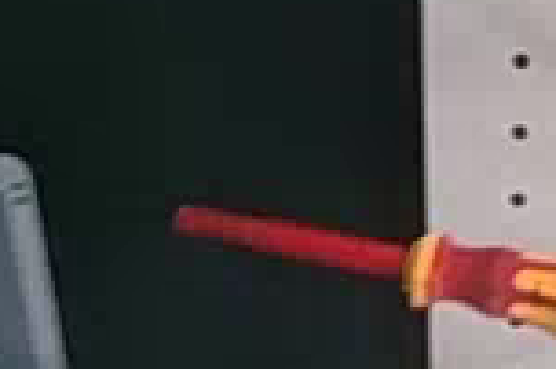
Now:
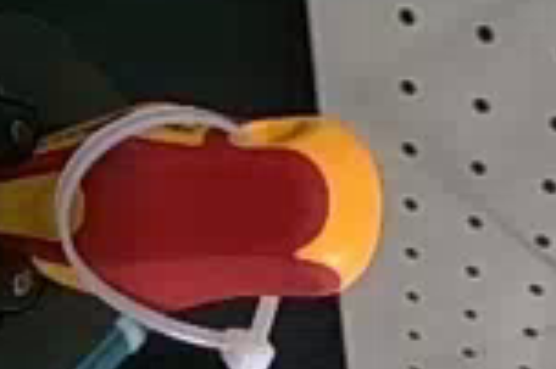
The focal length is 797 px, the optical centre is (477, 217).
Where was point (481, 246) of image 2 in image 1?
out of view
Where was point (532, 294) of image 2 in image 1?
out of view
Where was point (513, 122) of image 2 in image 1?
out of view
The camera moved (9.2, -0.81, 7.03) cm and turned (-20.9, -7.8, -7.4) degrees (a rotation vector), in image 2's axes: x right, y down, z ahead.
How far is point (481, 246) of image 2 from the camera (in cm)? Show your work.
Match in image 1: out of view, so can't triangulate
Estimated depth: about 33.4 cm
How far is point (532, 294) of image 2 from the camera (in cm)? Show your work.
Match in image 1: out of view, so can't triangulate
Estimated depth: about 34.2 cm
